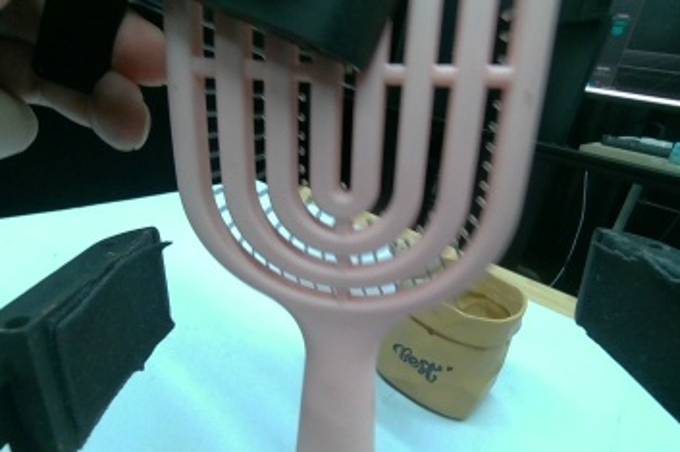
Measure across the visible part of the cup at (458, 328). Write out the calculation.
Physical span ≈ 9.6 cm
Edges: (415, 400), (491, 275)
Span in the image = sqrt((491 - 415)^2 + (400 - 275)^2) = 146 px
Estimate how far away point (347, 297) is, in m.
0.084
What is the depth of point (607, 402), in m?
0.293
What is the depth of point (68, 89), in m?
0.097
